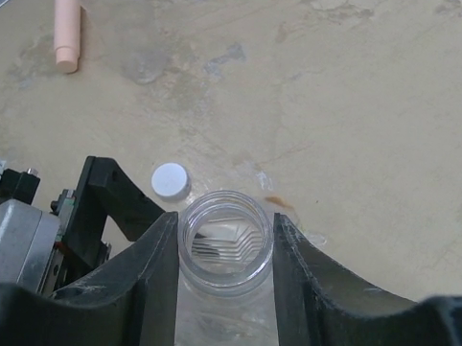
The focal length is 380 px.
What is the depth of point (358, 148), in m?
0.392
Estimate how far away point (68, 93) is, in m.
0.475
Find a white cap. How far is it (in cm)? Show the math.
Pixel: (171, 180)
Opposite edges: (150, 182), (190, 182)
Size in the image = 190 - 150 = 40 px
Real size ≈ 4.2 cm
Depth = focal length · real size / size in the image = 380 · 4.2 / 40 = 39.9 cm
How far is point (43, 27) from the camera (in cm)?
53.0
